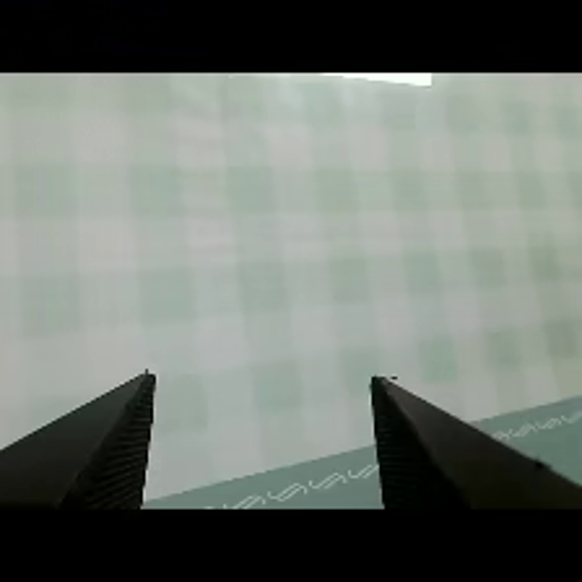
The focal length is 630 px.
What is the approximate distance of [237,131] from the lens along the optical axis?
470 millimetres

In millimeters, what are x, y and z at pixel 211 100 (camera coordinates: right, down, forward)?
(-44, -150, 465)

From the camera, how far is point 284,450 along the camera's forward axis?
44.5cm

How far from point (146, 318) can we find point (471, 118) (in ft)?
1.199

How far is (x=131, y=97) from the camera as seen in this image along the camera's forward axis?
0.437m

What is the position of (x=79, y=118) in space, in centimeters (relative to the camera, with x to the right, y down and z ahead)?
(-12.9, -12.3, 41.8)

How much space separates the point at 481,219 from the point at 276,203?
8.18 inches

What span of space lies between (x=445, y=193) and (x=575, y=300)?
175 millimetres

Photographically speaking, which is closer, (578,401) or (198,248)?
(198,248)

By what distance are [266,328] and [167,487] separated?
0.423 feet

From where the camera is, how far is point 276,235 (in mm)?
470

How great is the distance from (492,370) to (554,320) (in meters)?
0.094

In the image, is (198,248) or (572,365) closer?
(198,248)

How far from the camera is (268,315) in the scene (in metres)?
0.457

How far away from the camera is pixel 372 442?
47.8 cm

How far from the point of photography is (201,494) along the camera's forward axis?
413mm

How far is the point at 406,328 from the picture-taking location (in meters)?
0.509

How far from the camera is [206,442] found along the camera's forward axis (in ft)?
1.380

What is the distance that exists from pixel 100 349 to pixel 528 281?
1.294 ft

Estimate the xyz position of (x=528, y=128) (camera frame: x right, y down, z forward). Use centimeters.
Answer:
(25.4, -17.0, 61.6)
